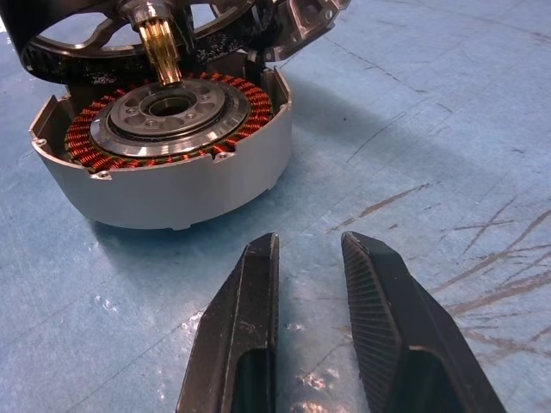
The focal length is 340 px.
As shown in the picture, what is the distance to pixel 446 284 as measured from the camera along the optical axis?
106 mm

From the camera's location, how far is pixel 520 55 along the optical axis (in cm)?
18.3

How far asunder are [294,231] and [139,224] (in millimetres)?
54

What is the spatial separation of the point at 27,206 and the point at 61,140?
0.050m

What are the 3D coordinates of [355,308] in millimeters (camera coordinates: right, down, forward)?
(22, 26, 89)

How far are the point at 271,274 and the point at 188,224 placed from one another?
0.047 meters

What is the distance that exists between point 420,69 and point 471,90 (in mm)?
31

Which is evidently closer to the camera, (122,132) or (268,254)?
(268,254)

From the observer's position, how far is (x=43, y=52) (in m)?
0.117

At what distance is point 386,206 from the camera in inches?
5.04

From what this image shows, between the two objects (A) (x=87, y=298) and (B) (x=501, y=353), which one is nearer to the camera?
(B) (x=501, y=353)

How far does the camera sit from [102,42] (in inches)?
4.92

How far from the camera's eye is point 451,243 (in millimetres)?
115

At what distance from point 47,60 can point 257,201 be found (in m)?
0.091

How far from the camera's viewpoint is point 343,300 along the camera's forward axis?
106mm

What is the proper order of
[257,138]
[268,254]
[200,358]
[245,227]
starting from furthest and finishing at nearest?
[245,227] > [257,138] > [268,254] > [200,358]

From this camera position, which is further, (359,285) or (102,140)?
(102,140)

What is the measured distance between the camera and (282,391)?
0.302ft

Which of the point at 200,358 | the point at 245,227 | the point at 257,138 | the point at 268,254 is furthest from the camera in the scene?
the point at 245,227

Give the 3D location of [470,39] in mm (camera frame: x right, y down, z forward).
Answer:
(119, -102, 201)

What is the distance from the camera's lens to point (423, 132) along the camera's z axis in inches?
6.00

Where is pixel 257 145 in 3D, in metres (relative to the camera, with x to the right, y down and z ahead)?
(-0.004, -0.020, 0.107)
